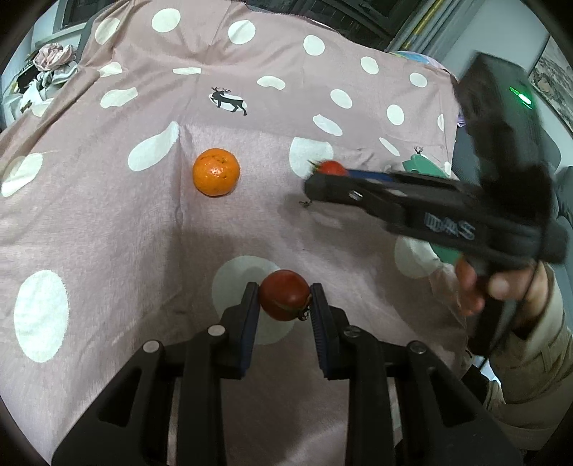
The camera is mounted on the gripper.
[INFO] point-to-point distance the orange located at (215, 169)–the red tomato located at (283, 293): 0.119 meters
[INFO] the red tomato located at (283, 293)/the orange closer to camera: the red tomato
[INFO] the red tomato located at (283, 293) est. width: 0.027 meters
